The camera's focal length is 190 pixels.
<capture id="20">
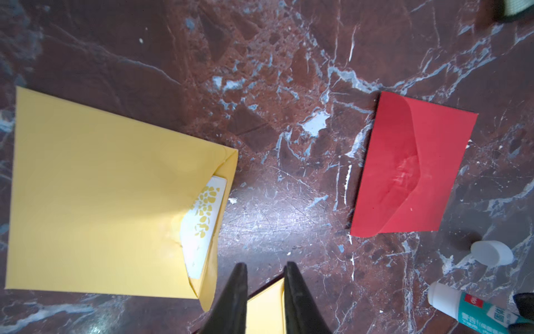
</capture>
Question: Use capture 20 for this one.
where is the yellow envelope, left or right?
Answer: left

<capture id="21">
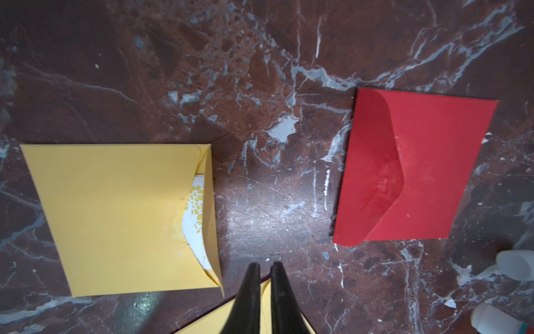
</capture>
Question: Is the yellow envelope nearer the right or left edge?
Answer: left

